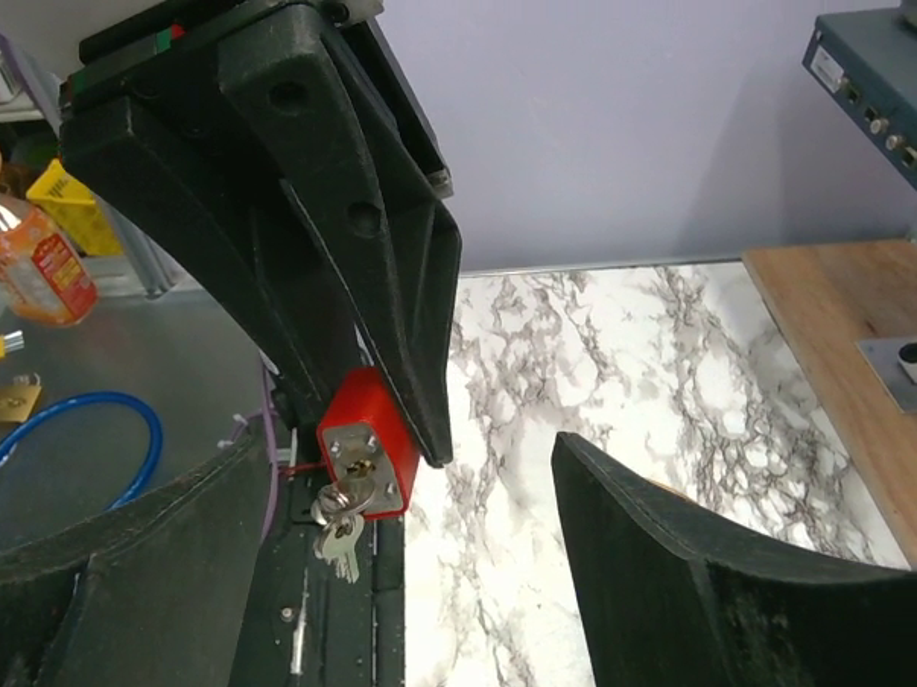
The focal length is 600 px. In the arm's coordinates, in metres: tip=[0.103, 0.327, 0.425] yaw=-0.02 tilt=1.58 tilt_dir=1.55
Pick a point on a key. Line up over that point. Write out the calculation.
Key: pixel (336, 540)
Going straight down, the gripper lands at: (413, 479)
Error right in the image: about -0.022 m
Error up in the image: about -0.013 m
Image right, in the arm's axes = (cos(yaw), sin(yaw)) = (cos(-0.02), sin(-0.02)) = (1.000, -0.020)
Image up, in the arm's axes = (-sin(yaw), cos(yaw)) = (0.020, 1.000)
Move = error right * image right + error up * image up = -0.022 * (1.000, -0.020) + (-0.013) * (0.020, 1.000) = (-0.022, -0.013) m
Target = tip + move = (0.103, 0.327) + (-0.022, -0.013) = (0.081, 0.314) m
Length of the move = sqrt((-0.022)^2 + (-0.013)^2) = 0.026 m
Lined up to begin with (within 0.02 m)? 0.026 >= 0.02, so no
